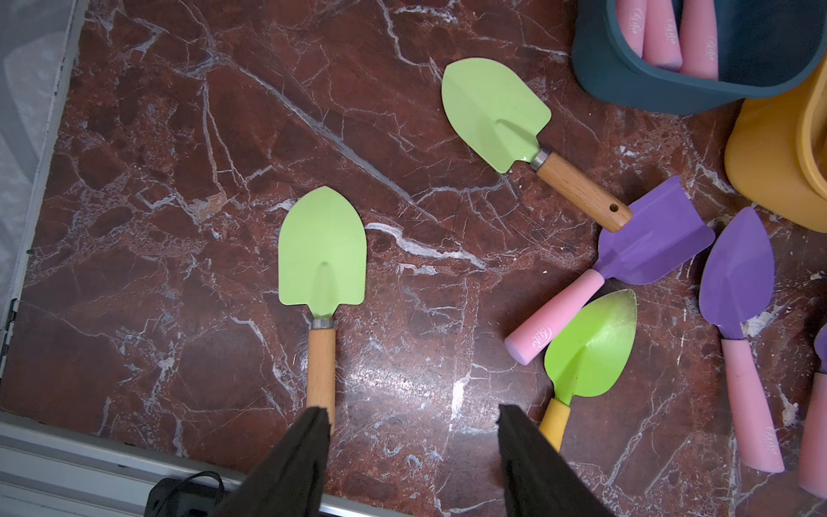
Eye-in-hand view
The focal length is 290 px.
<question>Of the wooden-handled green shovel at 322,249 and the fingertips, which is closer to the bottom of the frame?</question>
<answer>The fingertips</answer>
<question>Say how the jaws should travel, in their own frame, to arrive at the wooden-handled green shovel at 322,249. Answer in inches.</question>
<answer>3.1 inches left, then 0.8 inches down, then 6.6 inches forward</answer>
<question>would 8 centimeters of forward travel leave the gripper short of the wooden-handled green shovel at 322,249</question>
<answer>Yes</answer>
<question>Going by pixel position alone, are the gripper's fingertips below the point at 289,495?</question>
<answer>No</answer>
